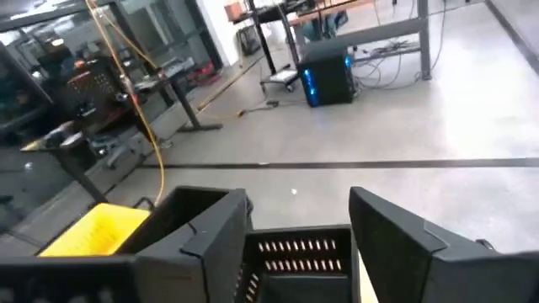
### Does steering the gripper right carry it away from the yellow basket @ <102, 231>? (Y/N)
Y

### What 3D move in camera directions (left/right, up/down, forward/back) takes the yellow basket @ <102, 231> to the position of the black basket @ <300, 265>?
right by 25.7 cm; down by 0.3 cm; back by 10.3 cm

